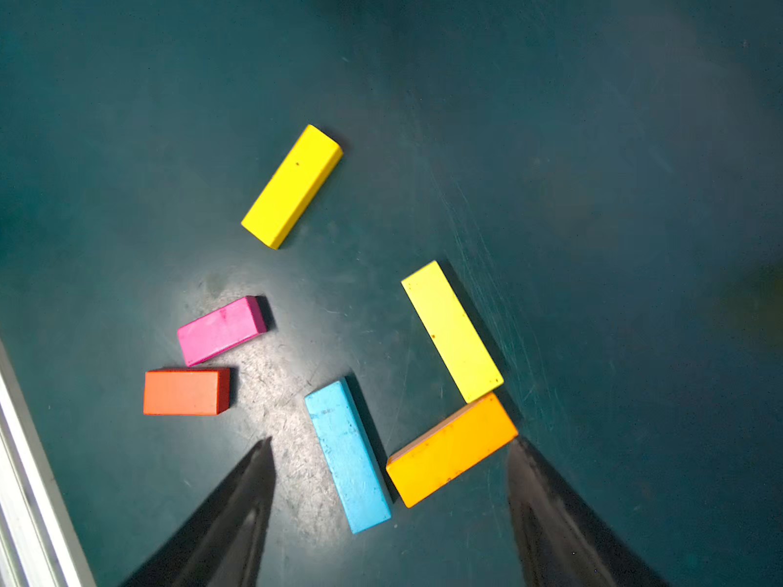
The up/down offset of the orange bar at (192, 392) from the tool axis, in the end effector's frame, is 9.2 centimeters down.
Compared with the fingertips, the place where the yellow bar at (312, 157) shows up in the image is higher.
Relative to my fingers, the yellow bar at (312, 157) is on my left.
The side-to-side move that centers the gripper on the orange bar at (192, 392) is 14.4 centimeters to the left.
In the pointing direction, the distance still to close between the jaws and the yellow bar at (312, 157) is 20.7 centimeters.
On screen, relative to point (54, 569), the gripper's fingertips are higher.
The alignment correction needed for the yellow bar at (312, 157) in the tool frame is 5.6 centimeters to the left and 5.4 centimeters up.
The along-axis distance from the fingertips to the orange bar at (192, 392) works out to 12.4 centimeters.
